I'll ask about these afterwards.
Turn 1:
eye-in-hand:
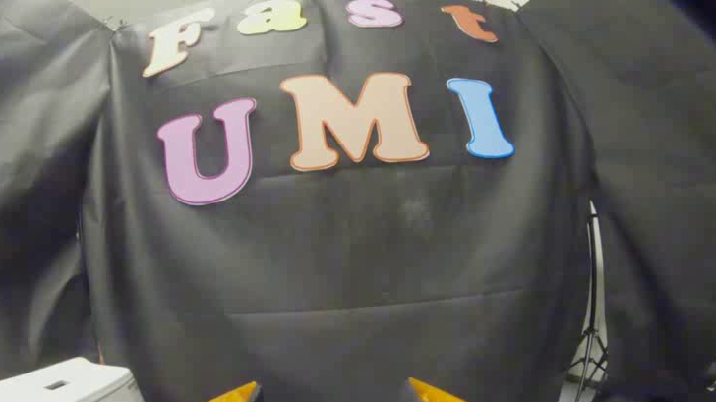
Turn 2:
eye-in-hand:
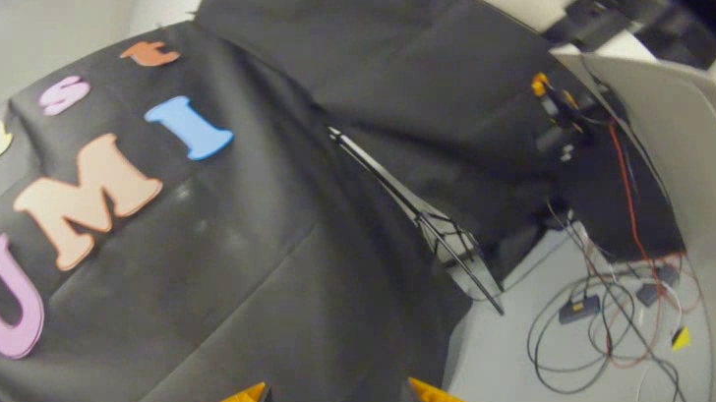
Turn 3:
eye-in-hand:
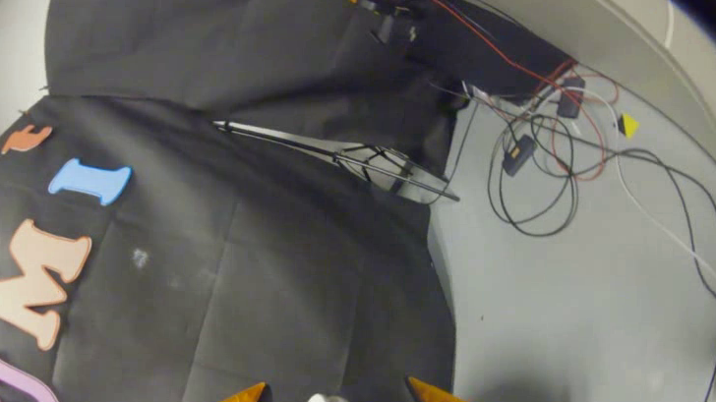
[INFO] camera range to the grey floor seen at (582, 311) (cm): 48.8
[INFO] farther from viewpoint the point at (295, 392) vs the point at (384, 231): point at (384, 231)
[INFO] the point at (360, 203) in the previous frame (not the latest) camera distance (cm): 113.2
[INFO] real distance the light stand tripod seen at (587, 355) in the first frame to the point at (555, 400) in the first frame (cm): 23.8
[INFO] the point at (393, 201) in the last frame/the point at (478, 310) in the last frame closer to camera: point at (478, 310) in the last frame
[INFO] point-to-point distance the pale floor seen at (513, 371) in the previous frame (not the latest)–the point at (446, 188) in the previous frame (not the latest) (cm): 79.9
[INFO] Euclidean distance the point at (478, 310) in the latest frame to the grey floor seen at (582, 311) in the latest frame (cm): 40.2
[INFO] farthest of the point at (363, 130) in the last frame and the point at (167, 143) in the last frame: point at (363, 130) in the last frame
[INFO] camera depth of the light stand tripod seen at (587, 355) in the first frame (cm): 84.7
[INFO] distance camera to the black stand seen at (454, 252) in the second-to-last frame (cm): 124.0
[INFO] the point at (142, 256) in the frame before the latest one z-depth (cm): 70.1
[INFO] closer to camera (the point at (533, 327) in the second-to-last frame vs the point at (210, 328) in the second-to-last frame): point at (210, 328) in the second-to-last frame
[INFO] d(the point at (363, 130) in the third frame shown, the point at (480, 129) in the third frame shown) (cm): 47.5
